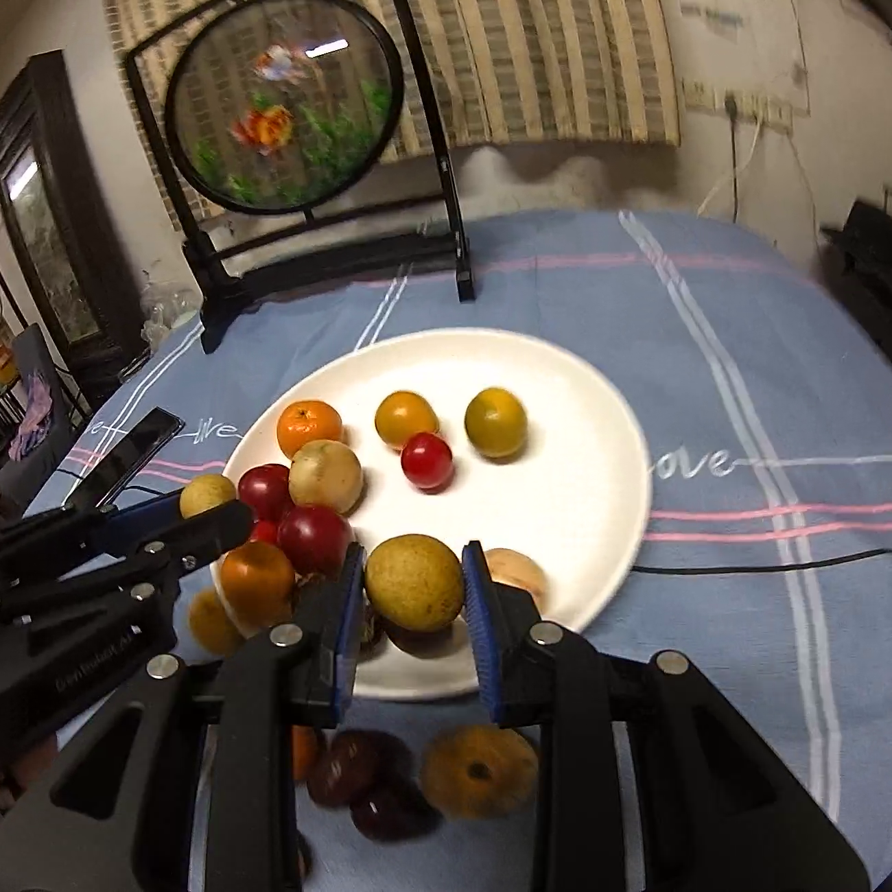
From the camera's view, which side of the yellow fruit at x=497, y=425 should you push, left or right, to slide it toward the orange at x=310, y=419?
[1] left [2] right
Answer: [2]
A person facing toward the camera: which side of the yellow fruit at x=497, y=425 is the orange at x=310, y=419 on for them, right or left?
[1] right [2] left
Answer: [1]
